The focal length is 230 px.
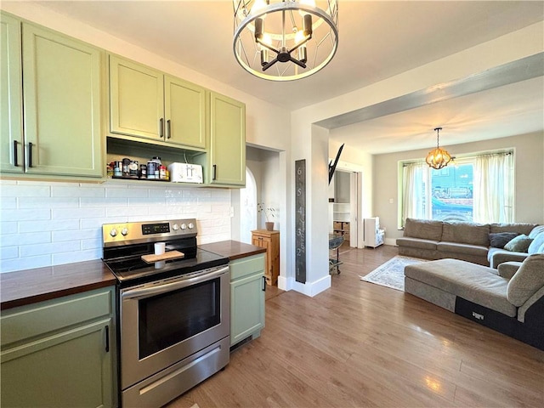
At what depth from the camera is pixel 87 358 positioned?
127 cm

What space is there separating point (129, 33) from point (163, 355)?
244 cm

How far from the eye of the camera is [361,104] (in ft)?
8.69

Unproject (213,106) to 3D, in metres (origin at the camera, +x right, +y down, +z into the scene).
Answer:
(-0.55, -0.91, 2.12)

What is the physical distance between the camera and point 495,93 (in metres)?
2.84

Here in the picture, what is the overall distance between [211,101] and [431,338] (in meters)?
3.12

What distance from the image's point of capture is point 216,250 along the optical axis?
2129 millimetres

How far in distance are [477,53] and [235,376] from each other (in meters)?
3.32

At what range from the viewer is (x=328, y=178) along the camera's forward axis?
359cm

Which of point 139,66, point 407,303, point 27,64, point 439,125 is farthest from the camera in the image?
point 439,125

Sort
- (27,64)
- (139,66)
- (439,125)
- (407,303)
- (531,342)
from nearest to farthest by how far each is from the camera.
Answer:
(27,64)
(139,66)
(531,342)
(407,303)
(439,125)

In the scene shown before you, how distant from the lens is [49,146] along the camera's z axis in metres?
1.37

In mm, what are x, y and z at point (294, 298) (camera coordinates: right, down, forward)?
(313, 1319, 3152)

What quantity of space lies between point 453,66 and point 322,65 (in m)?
1.65

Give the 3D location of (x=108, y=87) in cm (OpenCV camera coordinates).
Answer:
(-114, -82, 158)

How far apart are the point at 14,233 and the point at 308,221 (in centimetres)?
281

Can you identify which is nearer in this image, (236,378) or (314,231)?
(236,378)

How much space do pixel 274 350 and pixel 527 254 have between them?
4.24 meters

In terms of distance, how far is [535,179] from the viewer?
4531mm

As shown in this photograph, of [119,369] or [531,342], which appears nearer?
[119,369]

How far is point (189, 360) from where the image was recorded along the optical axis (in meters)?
1.61

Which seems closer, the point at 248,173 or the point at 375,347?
the point at 375,347

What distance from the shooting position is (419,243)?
202 inches
